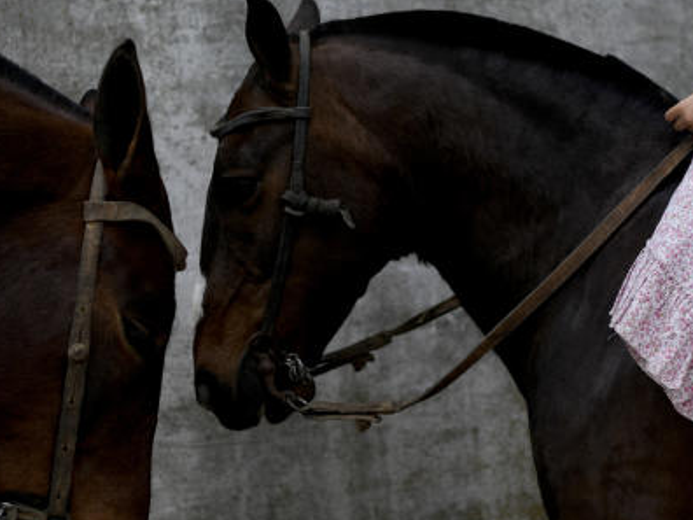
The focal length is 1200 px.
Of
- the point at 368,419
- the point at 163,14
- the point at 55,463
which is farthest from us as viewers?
the point at 163,14

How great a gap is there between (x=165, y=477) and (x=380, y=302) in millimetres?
767

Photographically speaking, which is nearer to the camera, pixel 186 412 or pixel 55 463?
pixel 55 463

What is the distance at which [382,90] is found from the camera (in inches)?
95.4

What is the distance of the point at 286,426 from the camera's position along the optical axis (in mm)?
3482

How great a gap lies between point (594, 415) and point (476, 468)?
4.49 feet

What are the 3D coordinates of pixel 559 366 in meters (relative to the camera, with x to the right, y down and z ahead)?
(0.41, 0.21, 2.28)

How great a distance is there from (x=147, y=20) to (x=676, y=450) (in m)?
2.05

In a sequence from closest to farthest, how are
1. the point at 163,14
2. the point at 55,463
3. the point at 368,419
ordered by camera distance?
the point at 55,463 → the point at 368,419 → the point at 163,14

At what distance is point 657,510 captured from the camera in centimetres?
210

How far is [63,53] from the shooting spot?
3470 millimetres

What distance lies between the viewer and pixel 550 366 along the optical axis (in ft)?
7.56

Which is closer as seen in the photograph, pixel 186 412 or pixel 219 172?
pixel 219 172

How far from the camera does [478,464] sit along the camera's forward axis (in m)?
3.52

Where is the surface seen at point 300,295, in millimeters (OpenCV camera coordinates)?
(-89, 70, 2450)

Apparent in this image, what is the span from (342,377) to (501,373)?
47cm

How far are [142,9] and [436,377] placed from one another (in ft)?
4.37

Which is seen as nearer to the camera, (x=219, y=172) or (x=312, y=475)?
(x=219, y=172)

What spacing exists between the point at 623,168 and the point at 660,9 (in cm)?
134

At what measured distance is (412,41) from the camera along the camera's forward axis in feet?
8.13

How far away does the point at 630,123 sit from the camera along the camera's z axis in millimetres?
2360

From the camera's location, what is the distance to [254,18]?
7.75ft

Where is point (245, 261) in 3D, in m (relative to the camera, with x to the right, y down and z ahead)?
(-0.20, 0.00, 2.46)
